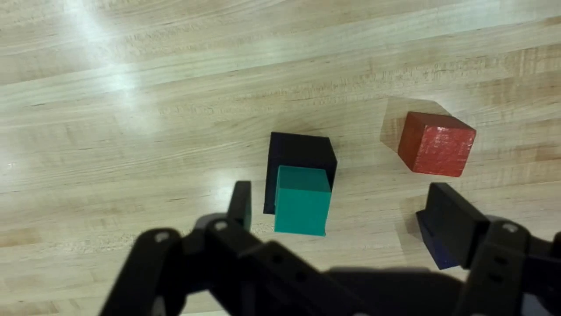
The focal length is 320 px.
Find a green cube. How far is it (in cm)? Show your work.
Location: (303, 200)
Edge pixels: (299, 233), (305, 168)
Size in the image = sqrt((305 - 299)**2 + (233 - 168)**2) = 65 px
True size ~ 6.0 cm
Depth = focal length * true size / size in the image = 320 * 6.0 / 65 = 29.5 cm
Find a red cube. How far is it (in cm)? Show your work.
Location: (437, 136)
Edge pixels: (401, 136), (468, 153)
Size in the image = sqrt((468 - 401)**2 + (153 - 136)**2) = 69 px
True size ~ 6.8 cm
Depth = focal length * true size / size in the image = 320 * 6.8 / 69 = 31.5 cm
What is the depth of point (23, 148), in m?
0.393
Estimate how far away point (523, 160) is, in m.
0.373
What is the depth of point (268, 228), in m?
0.426
